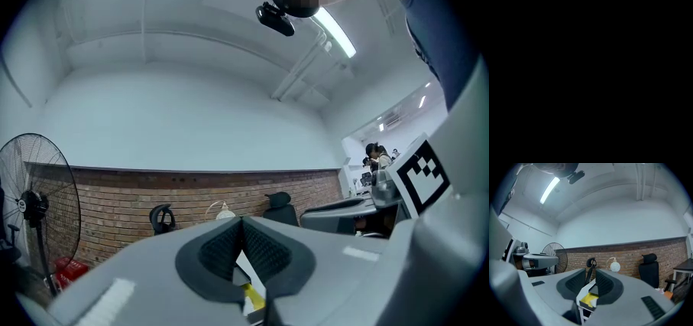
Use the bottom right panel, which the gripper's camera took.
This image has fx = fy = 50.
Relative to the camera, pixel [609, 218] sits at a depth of 1.1 m.
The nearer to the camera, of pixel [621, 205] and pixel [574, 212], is pixel [621, 205].
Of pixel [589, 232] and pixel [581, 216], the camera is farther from pixel [581, 216].
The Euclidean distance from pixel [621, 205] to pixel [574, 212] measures 2.0 m.
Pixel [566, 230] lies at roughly 1.9 m from the camera.
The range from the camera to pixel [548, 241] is 1.9 m.
